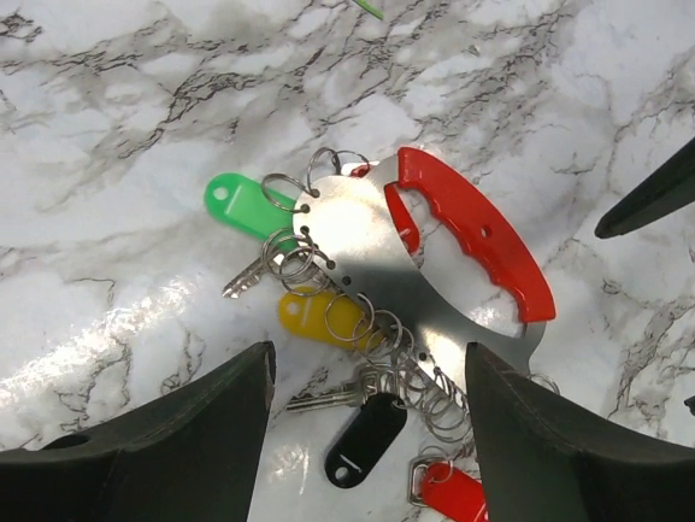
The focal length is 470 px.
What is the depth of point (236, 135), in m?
0.208
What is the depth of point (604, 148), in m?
0.273
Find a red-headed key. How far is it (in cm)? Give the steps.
Pixel: (451, 491)
Edge pixels: (448, 516), (470, 477)
Apparent size = sqrt((470 - 448)^2 + (516 - 477)^2) = 45 px
Real size ≈ 2.1 cm
Distance = focal length * real size / apparent size = 470 * 2.1 / 45 = 21.9 cm
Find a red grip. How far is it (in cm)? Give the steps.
Pixel: (483, 232)
Edge pixels: (403, 147), (555, 315)
Apparent size = sqrt((555 - 403)^2 + (315 - 147)^2) = 227 px
Real size ≈ 11.7 cm
Distance = focal length * real size / apparent size = 470 * 11.7 / 227 = 24.2 cm
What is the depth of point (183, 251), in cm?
19.9
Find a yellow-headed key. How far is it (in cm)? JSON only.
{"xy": [301, 314], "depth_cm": 21.1}
